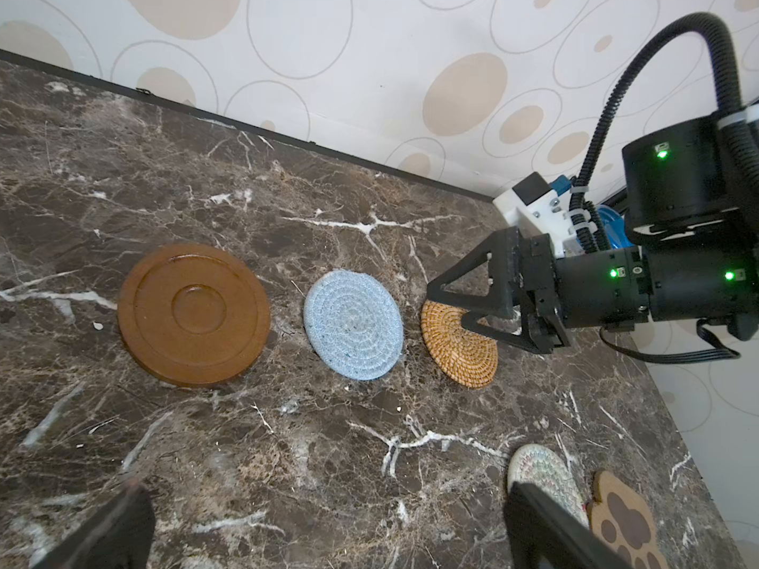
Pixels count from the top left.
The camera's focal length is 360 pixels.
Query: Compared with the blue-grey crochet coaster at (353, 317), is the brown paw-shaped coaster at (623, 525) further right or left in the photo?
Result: right
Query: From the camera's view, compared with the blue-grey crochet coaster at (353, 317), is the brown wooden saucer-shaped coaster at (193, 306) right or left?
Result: left
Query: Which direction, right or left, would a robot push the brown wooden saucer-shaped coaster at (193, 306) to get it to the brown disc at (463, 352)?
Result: right
